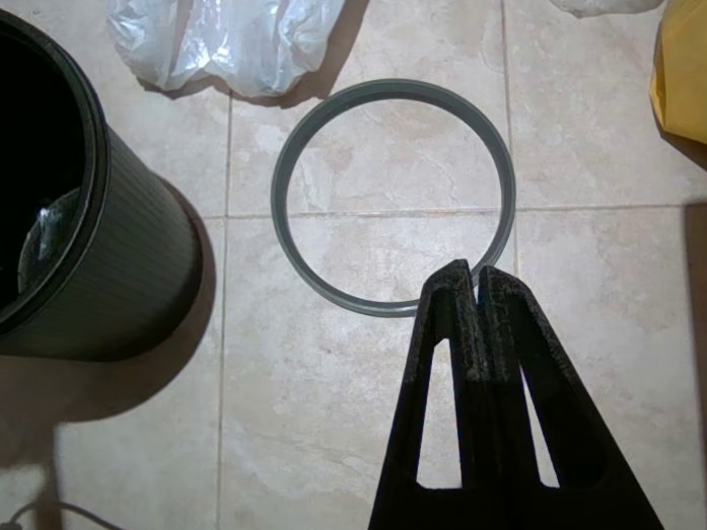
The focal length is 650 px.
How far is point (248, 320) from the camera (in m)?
0.677
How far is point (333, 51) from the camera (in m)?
0.720
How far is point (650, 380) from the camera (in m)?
0.659
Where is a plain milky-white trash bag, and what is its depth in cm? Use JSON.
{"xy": [225, 8], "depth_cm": 68.9}
